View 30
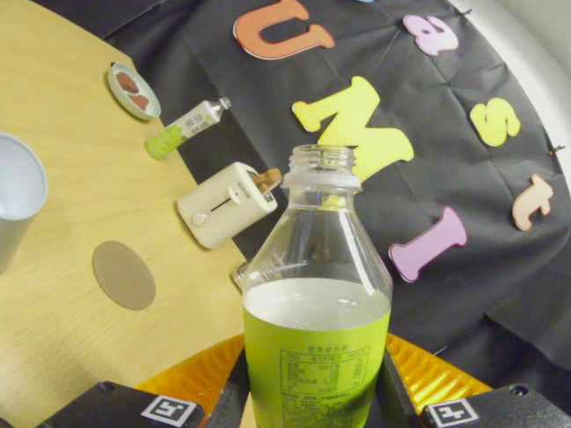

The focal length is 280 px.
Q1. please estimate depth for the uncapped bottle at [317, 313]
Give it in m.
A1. ~0.092 meters.

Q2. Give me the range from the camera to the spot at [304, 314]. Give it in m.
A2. ~0.092 meters.

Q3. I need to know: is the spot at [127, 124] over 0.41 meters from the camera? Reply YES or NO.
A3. YES.

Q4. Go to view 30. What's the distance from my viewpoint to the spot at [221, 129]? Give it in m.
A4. ~0.838 meters.

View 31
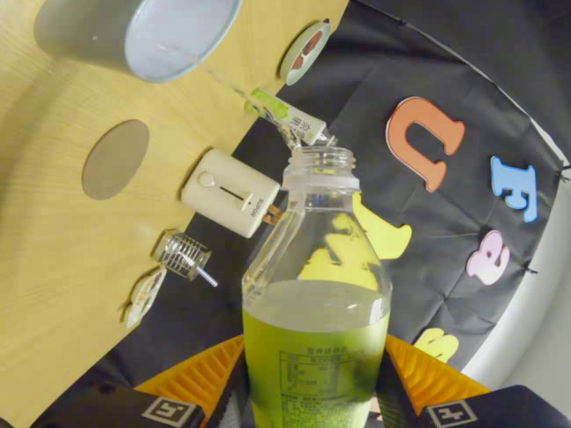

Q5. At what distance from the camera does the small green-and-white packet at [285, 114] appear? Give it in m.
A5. ~0.565 meters.

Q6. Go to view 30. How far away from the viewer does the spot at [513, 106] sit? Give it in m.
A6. ~0.805 meters.

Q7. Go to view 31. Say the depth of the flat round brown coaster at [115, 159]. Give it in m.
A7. ~0.290 meters.

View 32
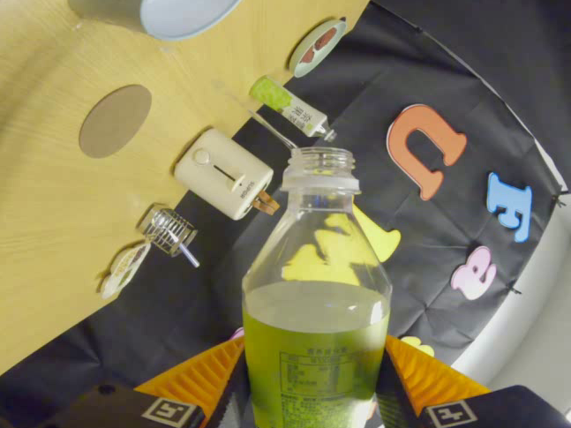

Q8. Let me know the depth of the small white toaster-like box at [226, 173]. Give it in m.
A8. ~0.549 meters.

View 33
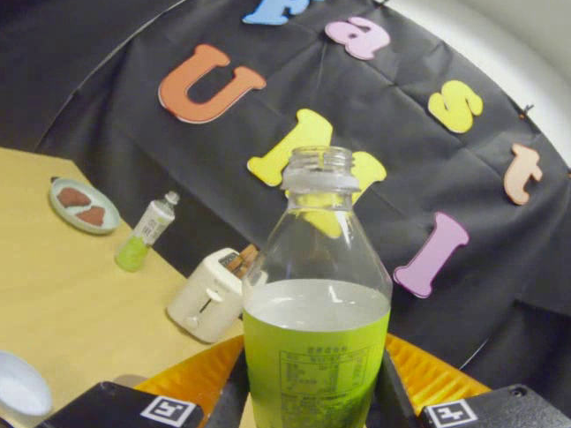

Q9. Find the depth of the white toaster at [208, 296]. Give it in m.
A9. ~0.514 meters.

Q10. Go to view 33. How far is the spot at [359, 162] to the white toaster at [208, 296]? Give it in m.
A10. ~0.630 meters.

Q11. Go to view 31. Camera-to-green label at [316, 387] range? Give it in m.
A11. ~0.087 meters.

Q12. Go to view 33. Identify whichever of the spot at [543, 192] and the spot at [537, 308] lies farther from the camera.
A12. The spot at [543, 192].

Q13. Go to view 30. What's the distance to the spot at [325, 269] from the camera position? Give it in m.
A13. ~0.099 meters.

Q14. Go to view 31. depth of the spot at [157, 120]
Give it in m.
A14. ~0.334 meters.

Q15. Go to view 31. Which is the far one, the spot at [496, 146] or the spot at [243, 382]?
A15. The spot at [496, 146].

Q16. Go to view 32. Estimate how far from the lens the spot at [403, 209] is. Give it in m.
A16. ~0.909 meters.

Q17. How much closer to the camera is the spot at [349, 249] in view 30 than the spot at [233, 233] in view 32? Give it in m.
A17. 0.742 meters.

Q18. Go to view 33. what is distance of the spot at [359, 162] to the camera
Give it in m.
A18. ~0.854 meters.

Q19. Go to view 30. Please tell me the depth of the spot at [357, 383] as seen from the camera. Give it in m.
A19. ~0.091 meters.

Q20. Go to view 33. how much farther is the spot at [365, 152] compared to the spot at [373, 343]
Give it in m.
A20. ~0.762 meters.

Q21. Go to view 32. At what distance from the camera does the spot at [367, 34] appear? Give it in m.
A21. ~0.817 meters.

